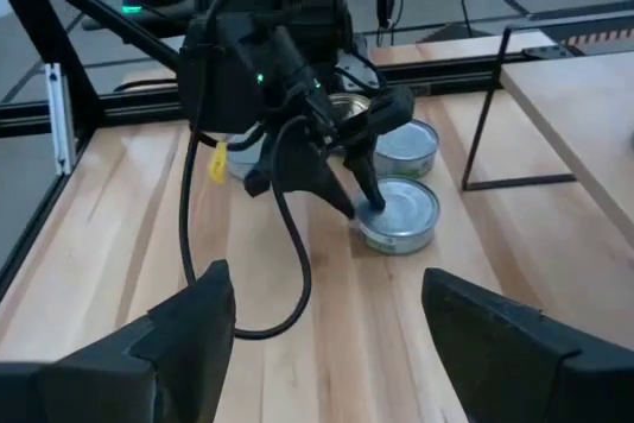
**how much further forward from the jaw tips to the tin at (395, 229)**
25.5 cm

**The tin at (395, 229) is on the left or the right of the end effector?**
Right

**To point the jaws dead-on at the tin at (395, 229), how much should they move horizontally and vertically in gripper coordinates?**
Right by 8.5 cm, down by 8.8 cm

